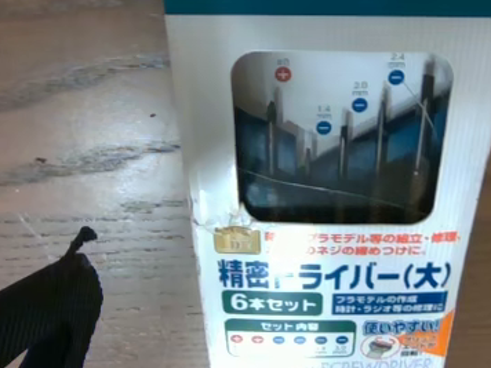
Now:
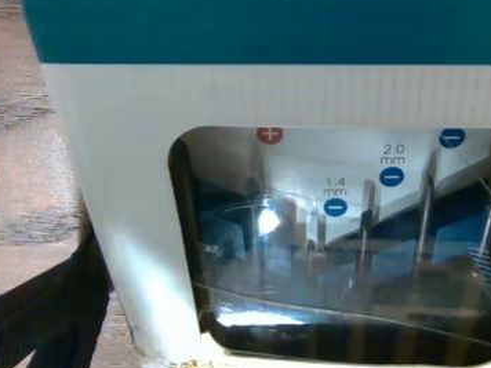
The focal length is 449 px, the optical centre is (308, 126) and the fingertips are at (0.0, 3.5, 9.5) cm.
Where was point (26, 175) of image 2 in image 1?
[98, 119]
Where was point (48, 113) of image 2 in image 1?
[118, 72]
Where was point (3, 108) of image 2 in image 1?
[88, 69]
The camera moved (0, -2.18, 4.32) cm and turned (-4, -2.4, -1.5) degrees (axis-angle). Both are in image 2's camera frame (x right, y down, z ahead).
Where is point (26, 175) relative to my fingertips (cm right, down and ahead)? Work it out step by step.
In image 1: (98, 119)
Lens distortion: small
Without the rotation = (98, 119) rotated by (4, 2.4, 1.5) degrees = (120, 83)
Disparity in x = 120 - 26 = 94 px
Pixels from centre = 120 - 308 = -188 px
Depth = (focal length × move right - pixels from centre × move ahead) / disparity = (449 × 0 - (-188) × 4.32) / 94 = (0 - (-812.16)) / 94 = 812.16 / 94 = 8.6 cm
Right of the camera = (x - centre x) × depth / focal length = (26 - 308) × 8.6 / 449 = -5.4 cm
Down from the camera = (y - centre y) × depth / focal length = (175 - 126) × 8.6 / 449 = 0.9 cm
From the fingertips = (right, down, depth) - fingertips = (-5.4, 0.9, 8.6) - (0.0, 3.5, 9.5) = (-5.4, -2.6, -0.9) cm
Between the fingers? no
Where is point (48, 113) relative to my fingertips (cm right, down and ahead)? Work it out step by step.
In image 1: (118, 72)
Lens distortion: small
Without the rotation = (118, 72) rotated by (4, 2.4, 1.5) degrees = (140, 36)
Disparity in x = 140 - 48 = 92 px
Pixels from centre = 140 - 308 = -168 px
Depth = (focal length × move right - pixels from centre × move ahead) / disparity = (449 × 0 - (-168) × 4.32) / 92 = (0 - (-725.76)) / 92 = 725.76 / 92 = 7.9 cm
Right of the camera = (x - centre x) × depth / focal length = (48 - 308) × 7.9 / 449 = -4.6 cm
Down from the camera = (y - centre y) × depth / focal length = (113 - 126) × 7.9 / 449 = -0.2 cm
From the fingertips = (right, down, depth) - fingertips = (-4.6, -0.2, 7.9) - (0.0, 3.5, 9.5) = (-4.6, -3.7, -1.6) cm
Between the fingers? no
